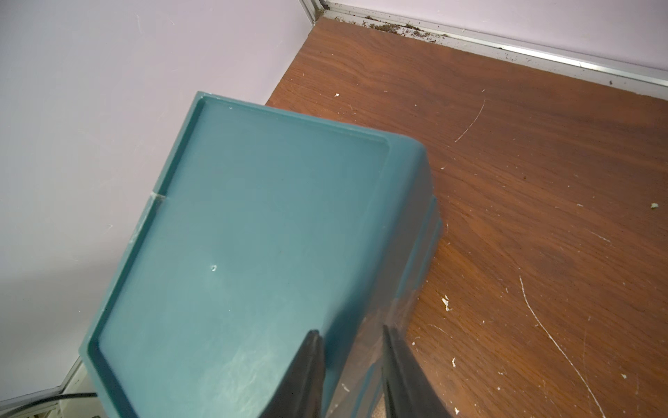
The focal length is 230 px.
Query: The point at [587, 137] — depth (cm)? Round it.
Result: About 28 centimeters.
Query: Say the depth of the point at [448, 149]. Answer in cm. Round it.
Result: About 34 centimeters.
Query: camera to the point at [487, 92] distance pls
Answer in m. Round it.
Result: Somewhere near 0.34 meters.
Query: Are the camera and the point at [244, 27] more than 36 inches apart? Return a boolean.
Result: False
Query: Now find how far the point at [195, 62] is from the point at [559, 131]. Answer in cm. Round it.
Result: Close to 59 centimeters.
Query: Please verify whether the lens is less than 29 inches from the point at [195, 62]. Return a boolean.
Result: True
